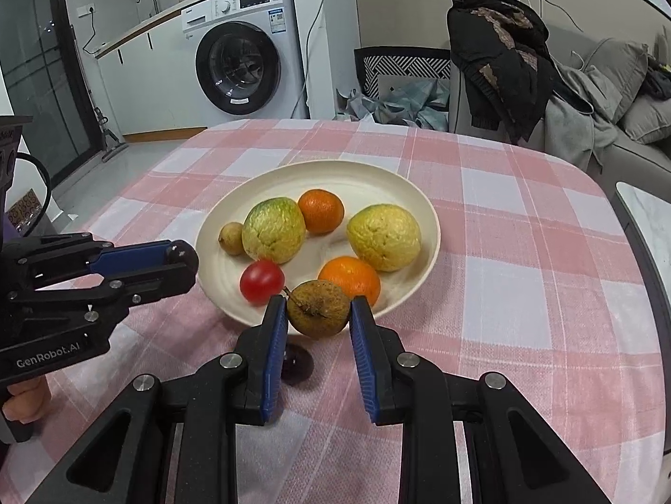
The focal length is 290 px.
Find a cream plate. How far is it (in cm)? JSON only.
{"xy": [360, 185], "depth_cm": 28.2}
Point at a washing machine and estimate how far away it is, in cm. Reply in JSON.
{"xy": [241, 35], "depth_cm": 101.7}
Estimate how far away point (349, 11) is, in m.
1.14
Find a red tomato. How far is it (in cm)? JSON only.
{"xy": [262, 280], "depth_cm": 18.7}
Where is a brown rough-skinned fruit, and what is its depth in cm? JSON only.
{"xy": [318, 305], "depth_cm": 10.9}
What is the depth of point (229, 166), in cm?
37.4
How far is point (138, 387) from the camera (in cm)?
6.1
